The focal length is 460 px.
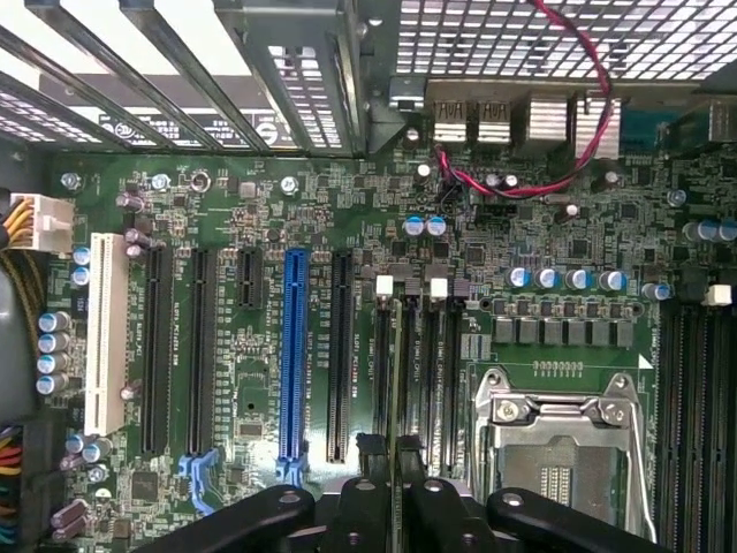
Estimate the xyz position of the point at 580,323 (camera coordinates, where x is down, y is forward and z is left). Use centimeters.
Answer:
(1.8, 19.2, -9.1)

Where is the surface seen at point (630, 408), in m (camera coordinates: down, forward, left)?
(0.055, 0.195, -0.114)

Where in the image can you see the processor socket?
(564, 451)

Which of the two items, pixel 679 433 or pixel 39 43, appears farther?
pixel 679 433

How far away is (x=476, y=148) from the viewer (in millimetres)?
195

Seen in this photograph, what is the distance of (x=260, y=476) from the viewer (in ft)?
0.660

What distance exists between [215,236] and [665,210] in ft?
0.657

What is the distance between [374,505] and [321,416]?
11.3cm

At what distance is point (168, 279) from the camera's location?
20.2 centimetres

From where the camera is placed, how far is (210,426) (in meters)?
0.201

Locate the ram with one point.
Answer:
[397, 380]

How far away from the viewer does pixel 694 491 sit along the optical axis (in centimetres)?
19.5

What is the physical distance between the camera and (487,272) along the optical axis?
0.200 metres

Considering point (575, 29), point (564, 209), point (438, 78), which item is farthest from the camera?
point (564, 209)

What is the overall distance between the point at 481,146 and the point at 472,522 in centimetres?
15.1

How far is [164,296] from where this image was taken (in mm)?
201

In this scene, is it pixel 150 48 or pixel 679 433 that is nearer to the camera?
pixel 150 48

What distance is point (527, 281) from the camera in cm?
19.9

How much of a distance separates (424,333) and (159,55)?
14.0cm
